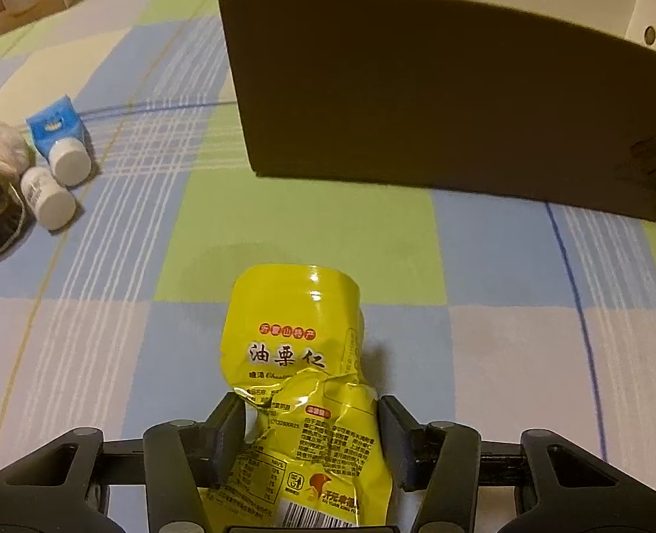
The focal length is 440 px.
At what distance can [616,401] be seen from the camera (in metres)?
0.177

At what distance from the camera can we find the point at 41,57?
404 mm

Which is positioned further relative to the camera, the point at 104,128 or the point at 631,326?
the point at 104,128

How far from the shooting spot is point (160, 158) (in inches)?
11.10

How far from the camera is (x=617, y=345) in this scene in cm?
19.5

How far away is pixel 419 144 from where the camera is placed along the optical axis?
23.1 cm

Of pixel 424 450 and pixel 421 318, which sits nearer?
pixel 424 450

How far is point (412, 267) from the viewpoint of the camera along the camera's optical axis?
22.5 cm

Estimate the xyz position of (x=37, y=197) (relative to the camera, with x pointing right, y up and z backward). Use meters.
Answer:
(-0.178, 0.046, -0.230)

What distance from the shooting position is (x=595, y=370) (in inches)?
7.39

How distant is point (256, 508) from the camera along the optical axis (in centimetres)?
10.6

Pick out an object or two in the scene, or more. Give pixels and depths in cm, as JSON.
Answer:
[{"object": "crinkled yellow pouch", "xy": [300, 398], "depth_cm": 12.3}, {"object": "brown box", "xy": [460, 83], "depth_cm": 19.4}]

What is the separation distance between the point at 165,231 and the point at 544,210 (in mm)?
226

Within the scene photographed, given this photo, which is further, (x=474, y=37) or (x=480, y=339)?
(x=480, y=339)

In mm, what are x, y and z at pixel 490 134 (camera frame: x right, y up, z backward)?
(85, 70, -216)

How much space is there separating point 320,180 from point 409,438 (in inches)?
7.43

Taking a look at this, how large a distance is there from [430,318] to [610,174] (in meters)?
0.145

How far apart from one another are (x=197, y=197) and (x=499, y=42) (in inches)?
7.38
